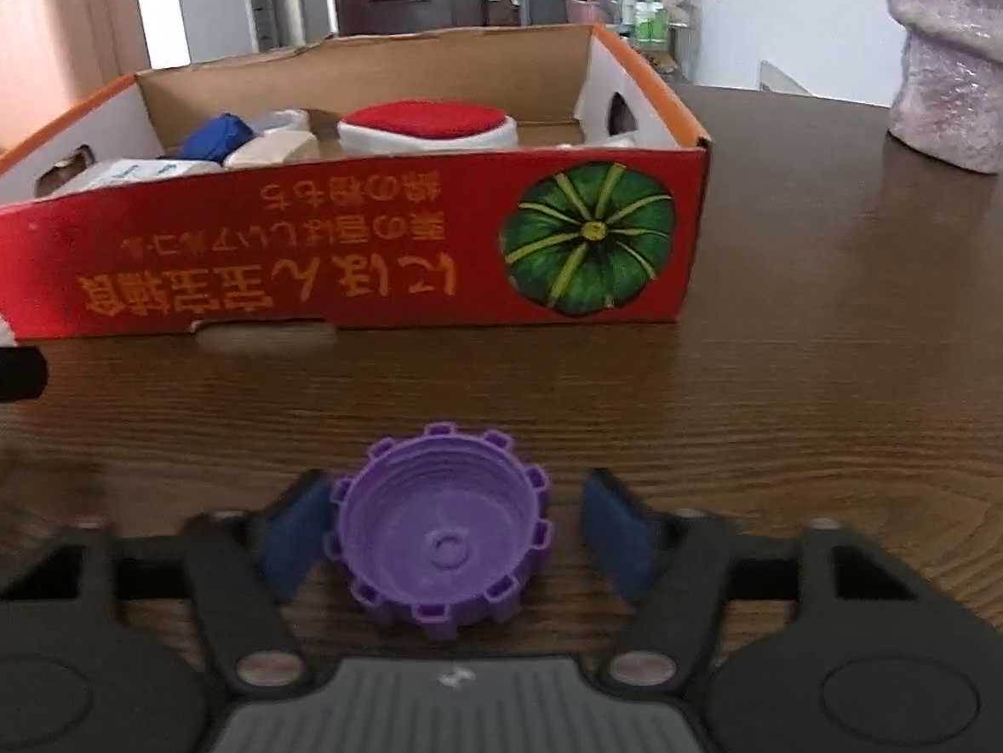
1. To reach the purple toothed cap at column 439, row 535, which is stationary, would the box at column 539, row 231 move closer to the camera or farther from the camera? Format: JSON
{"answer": "closer"}
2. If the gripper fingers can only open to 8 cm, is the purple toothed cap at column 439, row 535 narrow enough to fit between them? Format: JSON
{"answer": true}
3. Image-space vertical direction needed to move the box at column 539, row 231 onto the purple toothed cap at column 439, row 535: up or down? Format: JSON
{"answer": "down"}
